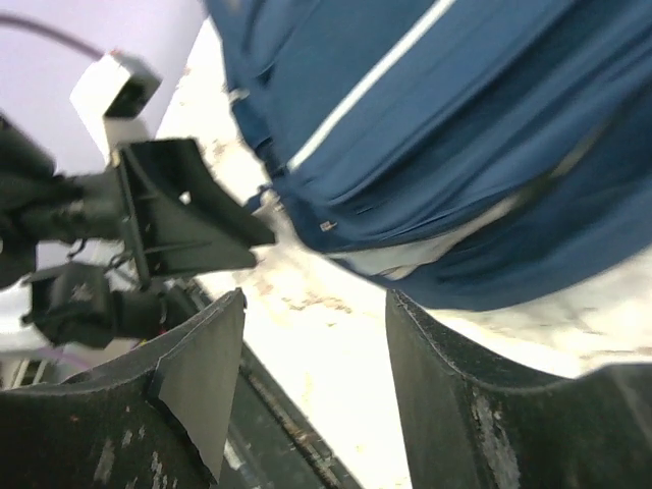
What is the depth gap between the gripper fingertips and the bag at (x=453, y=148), along the approach direction only? Round it.
The bag is 0.08 m ahead.
How far must the arm move sideways so the gripper is aligned with the bag? Round it.
It's 0.07 m to the right.
